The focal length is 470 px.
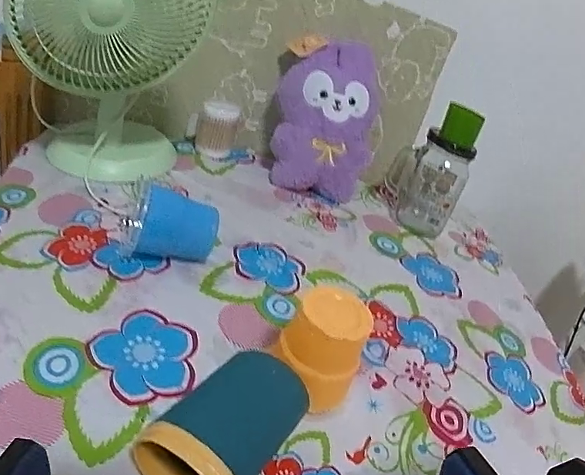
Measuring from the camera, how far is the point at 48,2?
14.80 inches

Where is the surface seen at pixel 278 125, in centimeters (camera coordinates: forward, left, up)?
(70.2, 1.9, 17.0)

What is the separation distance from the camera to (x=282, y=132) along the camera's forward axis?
0.628m

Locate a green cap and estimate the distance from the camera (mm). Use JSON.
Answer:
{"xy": [461, 125], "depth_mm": 581}

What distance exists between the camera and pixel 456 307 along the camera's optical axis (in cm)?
52.7

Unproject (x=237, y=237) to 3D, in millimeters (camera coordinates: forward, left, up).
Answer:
(510, 59, 0)

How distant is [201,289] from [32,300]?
0.150m

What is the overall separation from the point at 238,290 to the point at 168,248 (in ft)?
0.245

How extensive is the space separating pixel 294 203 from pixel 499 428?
0.369 meters

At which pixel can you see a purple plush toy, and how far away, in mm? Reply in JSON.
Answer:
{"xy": [325, 117], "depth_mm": 605}

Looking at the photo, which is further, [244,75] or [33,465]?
[244,75]

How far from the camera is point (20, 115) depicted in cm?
59.3

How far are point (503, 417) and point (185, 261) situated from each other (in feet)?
1.116

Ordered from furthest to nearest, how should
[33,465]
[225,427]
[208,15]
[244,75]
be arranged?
[244,75]
[208,15]
[225,427]
[33,465]

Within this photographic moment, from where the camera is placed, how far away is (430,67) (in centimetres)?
67.4

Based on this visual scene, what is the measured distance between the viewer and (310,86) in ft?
1.990

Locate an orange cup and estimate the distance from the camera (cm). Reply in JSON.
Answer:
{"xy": [325, 349], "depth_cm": 30.2}

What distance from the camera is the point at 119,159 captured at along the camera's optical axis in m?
0.545

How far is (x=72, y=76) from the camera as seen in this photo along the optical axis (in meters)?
0.436

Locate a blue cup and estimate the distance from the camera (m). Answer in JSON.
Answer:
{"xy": [175, 224], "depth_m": 0.411}

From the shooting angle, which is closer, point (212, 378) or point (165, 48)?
point (212, 378)

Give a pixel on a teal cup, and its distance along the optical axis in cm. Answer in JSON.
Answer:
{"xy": [228, 426], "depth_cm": 24.4}

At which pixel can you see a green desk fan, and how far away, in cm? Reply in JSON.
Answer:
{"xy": [108, 25], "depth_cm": 39.8}
